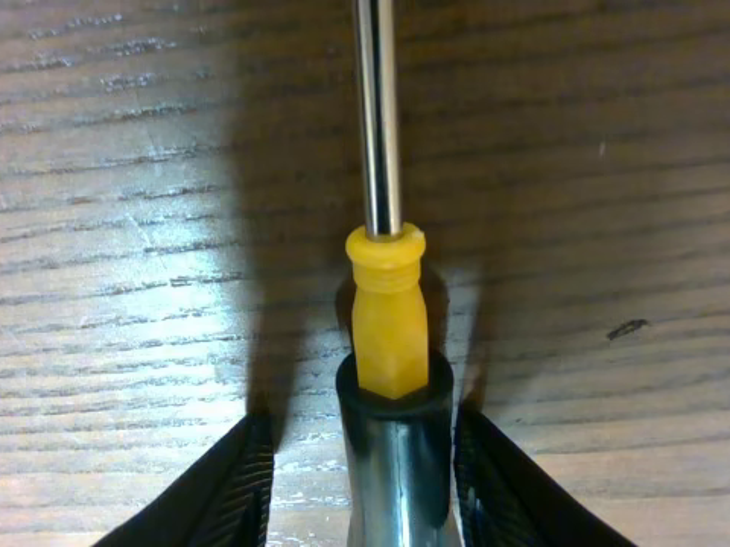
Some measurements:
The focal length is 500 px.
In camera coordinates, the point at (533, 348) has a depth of 9 centimeters.
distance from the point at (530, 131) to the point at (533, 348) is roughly 4 centimeters
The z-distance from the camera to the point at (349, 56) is 6 centimeters.
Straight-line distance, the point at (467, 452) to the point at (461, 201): 4 centimeters.
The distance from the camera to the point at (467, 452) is 9 centimeters.
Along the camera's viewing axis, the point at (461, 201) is 7 centimeters out.
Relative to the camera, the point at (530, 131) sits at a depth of 7 centimeters.
